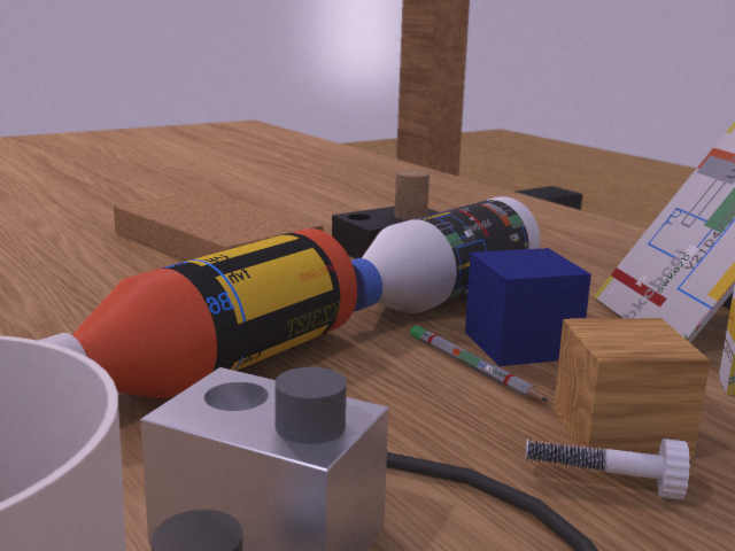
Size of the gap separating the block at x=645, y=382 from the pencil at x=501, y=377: 0.4 cm
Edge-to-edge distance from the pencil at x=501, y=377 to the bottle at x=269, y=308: 3.8 cm
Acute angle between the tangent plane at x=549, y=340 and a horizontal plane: 90°
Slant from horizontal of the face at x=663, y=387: 90°
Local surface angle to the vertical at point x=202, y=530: 90°
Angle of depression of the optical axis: 18°
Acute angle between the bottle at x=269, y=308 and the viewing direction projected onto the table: 39°
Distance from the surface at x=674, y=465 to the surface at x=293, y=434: 16.1 cm
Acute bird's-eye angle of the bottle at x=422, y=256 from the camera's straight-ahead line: 42°
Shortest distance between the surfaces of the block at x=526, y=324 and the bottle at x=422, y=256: 1.9 cm
